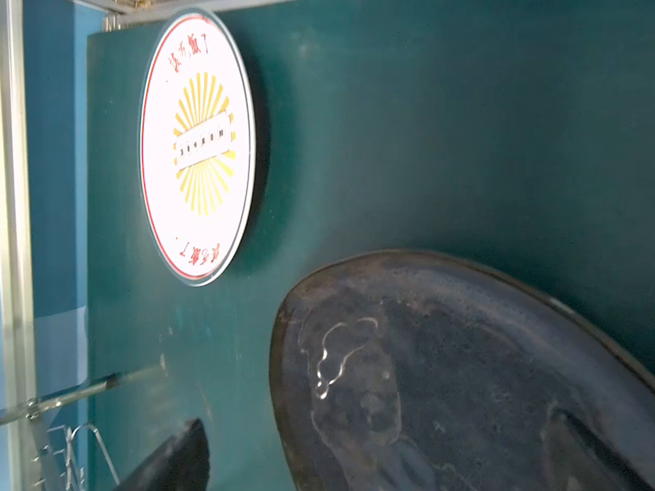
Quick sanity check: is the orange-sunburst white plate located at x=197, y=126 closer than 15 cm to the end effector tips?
no
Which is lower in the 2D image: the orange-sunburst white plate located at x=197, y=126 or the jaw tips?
the jaw tips
